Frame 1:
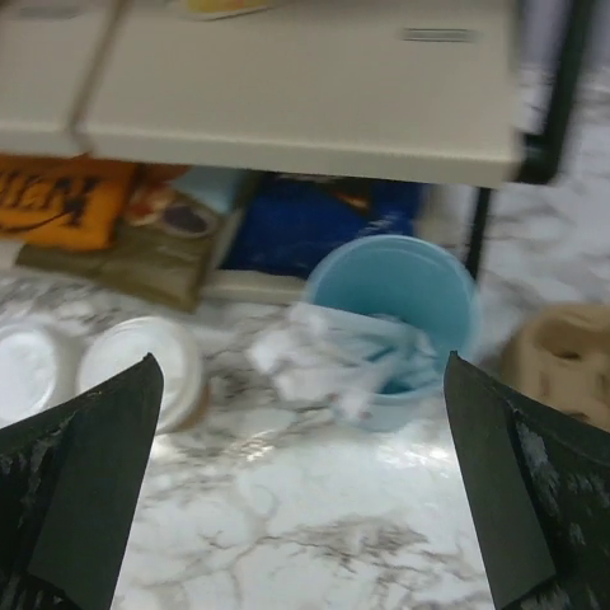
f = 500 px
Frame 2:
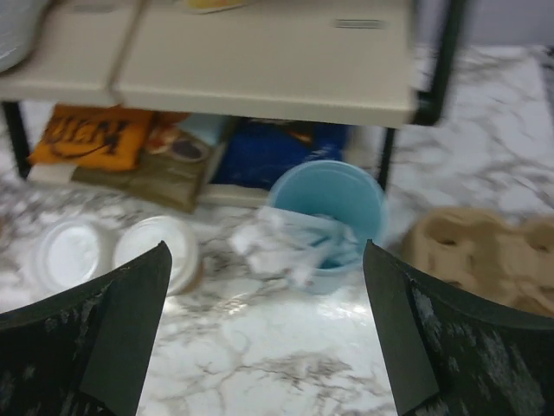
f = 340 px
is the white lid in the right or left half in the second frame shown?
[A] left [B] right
[A]

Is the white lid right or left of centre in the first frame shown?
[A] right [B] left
[B]

